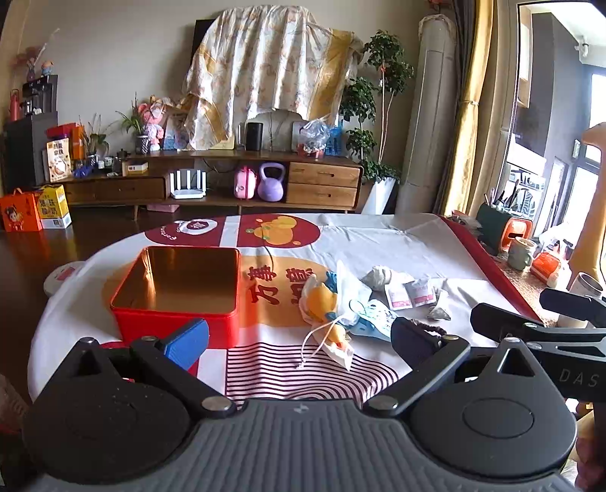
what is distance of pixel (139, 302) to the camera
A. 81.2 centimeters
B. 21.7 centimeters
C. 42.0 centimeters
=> C. 42.0 centimeters
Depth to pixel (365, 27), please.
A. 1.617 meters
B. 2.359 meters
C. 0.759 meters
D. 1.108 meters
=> A. 1.617 meters
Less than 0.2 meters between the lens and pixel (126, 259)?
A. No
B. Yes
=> A. No
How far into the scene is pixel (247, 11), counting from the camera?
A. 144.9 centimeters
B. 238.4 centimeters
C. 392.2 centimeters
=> A. 144.9 centimeters
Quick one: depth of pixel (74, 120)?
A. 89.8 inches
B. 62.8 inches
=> B. 62.8 inches
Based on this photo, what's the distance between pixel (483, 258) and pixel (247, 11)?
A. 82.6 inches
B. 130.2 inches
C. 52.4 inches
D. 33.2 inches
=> A. 82.6 inches
